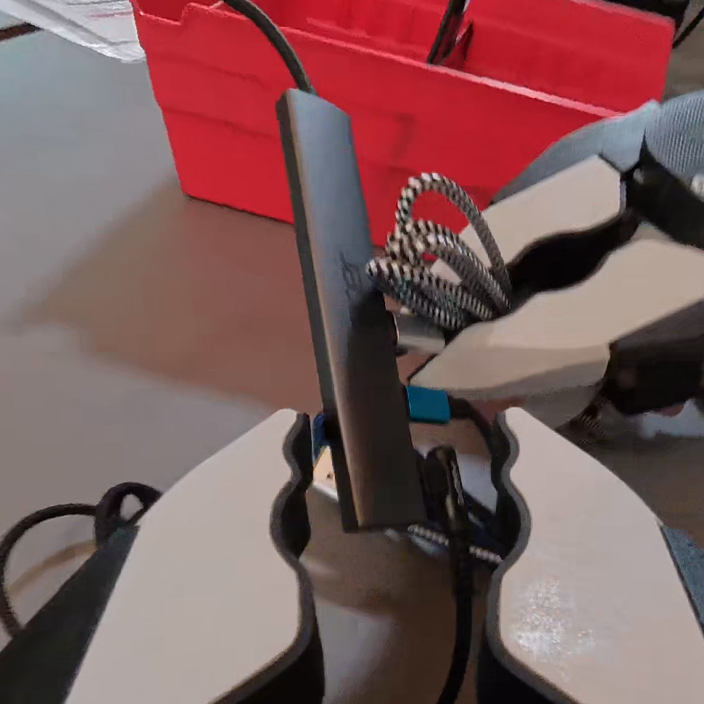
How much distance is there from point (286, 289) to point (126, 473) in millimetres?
137

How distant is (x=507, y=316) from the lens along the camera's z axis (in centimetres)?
16.6

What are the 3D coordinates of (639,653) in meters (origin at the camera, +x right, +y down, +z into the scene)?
(0.035, 0.037, 0.063)

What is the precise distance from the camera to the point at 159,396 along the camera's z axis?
0.26m

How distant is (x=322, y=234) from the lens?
159mm

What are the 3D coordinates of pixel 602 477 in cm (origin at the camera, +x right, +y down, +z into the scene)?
(4.4, 2.2, 9.6)

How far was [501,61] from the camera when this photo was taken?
46.3 cm

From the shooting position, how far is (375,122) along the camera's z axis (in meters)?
0.32

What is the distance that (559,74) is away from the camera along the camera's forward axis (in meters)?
0.46

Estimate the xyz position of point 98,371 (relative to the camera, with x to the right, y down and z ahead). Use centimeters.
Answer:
(-11.0, 1.2, 27.1)

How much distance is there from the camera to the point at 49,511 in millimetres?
206

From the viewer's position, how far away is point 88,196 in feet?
1.25

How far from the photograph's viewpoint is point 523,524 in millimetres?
87
